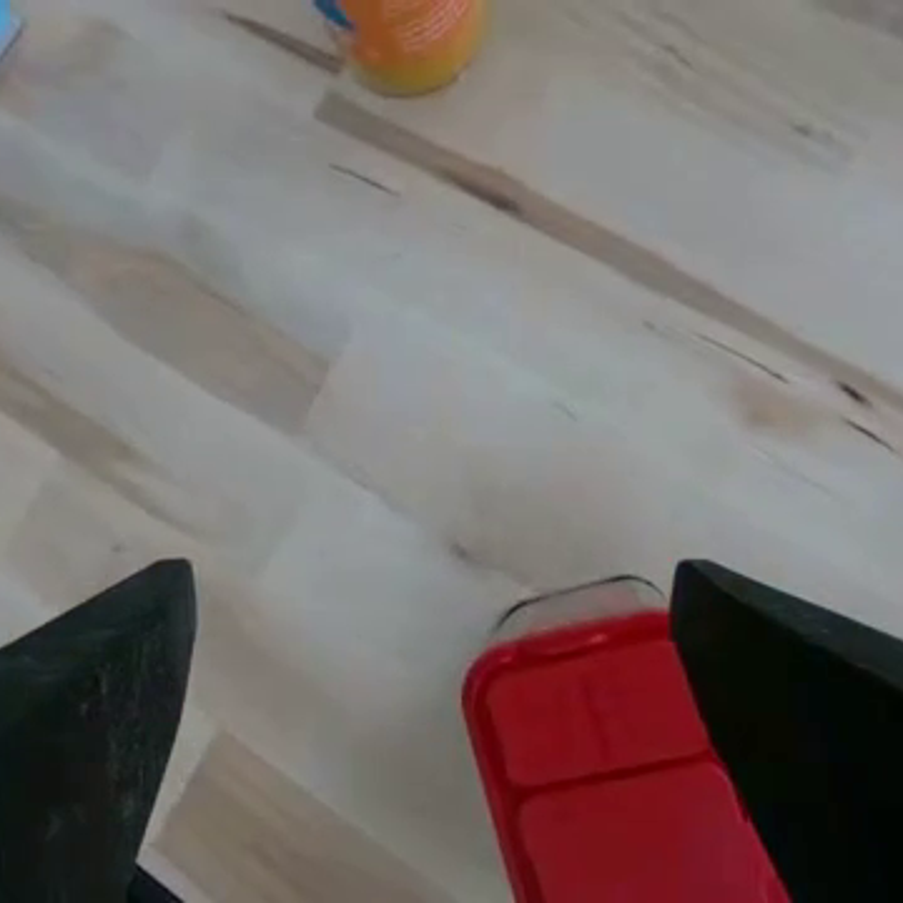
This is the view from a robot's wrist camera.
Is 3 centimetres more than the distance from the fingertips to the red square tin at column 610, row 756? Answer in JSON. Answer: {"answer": false}
